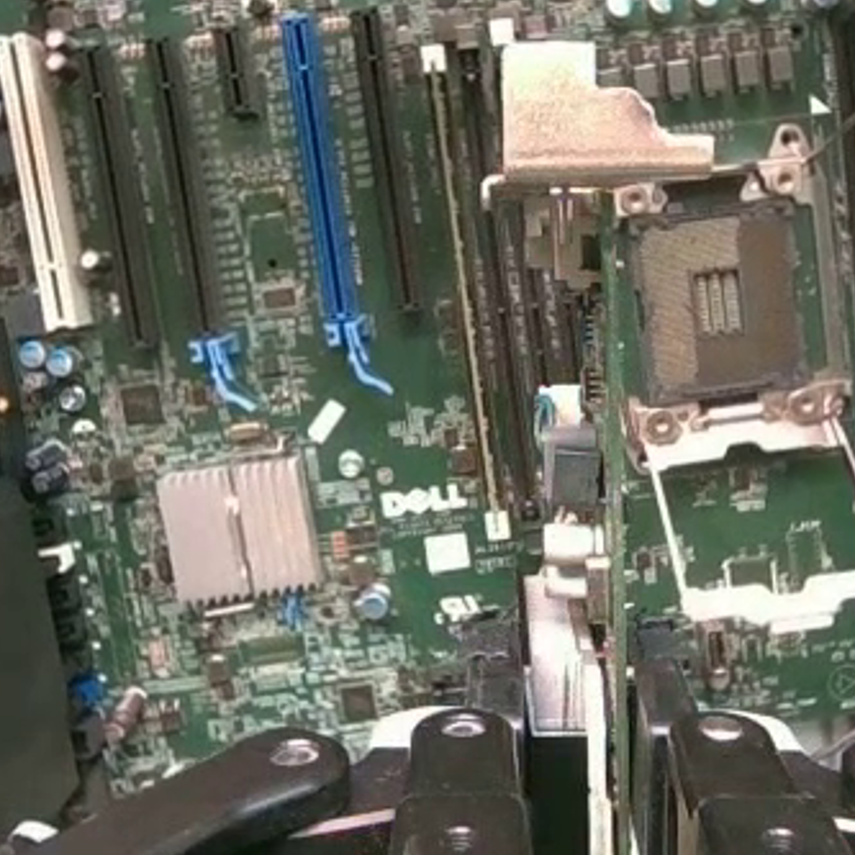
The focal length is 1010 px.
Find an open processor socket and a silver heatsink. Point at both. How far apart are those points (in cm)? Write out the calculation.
Open processor socket: at (722, 306), depth ≈ 31.6 cm
Silver heatsink: at (237, 522), depth ≈ 30.9 cm
Offset in the image plane ≈ 16.4 cm
Depth offset = 31.6 - 30.9 = 0.7 cm
Total distance = √(offset in the image plane² + depth offset²) = √(16.4² + 0.7²) = 16.4 cm
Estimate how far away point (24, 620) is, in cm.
28.1
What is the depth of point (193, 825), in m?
0.090
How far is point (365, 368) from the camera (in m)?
0.314
